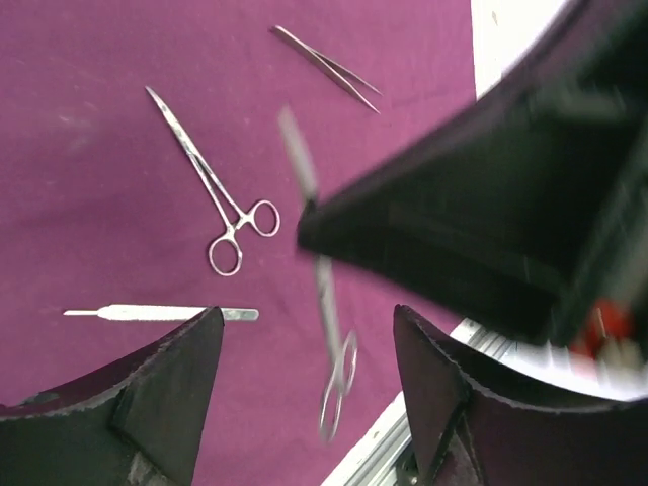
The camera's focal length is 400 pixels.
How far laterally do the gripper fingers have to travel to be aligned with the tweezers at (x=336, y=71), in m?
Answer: 0.015 right
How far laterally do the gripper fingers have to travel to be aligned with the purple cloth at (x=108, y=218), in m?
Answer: 0.111 left
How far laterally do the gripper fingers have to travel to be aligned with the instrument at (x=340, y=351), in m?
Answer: 0.018 right
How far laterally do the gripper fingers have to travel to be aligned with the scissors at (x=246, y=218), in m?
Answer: 0.049 left
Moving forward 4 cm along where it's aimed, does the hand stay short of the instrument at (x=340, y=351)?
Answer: yes
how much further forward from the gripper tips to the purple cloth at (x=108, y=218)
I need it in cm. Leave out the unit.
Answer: 7.2
